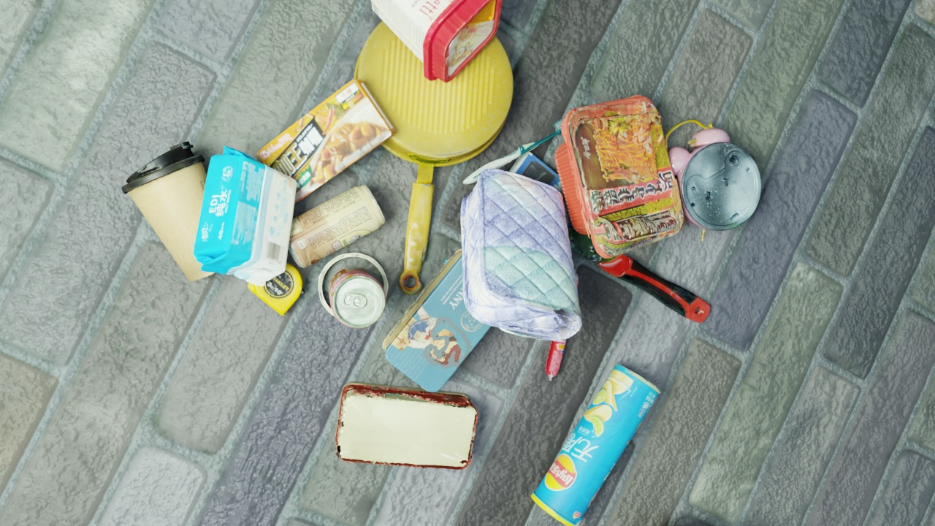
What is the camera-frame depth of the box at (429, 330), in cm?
83.1
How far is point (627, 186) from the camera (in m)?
0.81
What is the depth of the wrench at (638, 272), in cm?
90.0
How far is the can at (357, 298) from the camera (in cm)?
75.3
